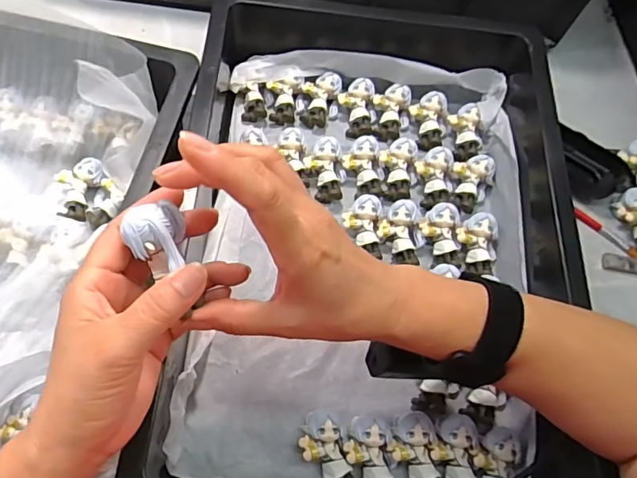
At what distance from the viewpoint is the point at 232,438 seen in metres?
0.360

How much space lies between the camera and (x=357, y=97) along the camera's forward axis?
0.514 meters

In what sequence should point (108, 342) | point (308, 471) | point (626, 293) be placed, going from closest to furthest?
1. point (108, 342)
2. point (308, 471)
3. point (626, 293)

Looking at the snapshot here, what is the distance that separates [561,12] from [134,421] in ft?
1.874

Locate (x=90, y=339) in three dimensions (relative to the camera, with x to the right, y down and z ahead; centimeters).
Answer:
(-10.4, 4.6, 20.6)

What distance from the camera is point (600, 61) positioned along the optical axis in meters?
0.595

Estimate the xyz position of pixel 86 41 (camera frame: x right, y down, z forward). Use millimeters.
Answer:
(-194, -163, 395)

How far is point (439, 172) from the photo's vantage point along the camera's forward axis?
19.01 inches

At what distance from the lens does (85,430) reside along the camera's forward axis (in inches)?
8.01

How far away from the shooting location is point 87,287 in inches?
8.73

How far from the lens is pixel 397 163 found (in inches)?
19.06

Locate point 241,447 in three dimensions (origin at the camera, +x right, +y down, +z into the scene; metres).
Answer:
(-0.060, 0.163, 0.358)

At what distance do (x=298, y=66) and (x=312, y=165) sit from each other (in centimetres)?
11.1

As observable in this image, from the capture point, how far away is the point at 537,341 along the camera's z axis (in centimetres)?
29.0

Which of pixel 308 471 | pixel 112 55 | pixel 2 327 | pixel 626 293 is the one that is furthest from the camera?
pixel 626 293

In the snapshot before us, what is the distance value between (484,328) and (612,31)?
49.2cm

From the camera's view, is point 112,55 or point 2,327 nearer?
point 2,327

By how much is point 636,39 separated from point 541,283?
12.82 inches

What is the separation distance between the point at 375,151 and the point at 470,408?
24.8 centimetres

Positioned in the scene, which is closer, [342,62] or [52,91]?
[52,91]

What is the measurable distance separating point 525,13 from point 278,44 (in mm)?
263

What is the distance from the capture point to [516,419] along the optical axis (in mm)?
392

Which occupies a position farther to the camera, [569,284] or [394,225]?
[394,225]
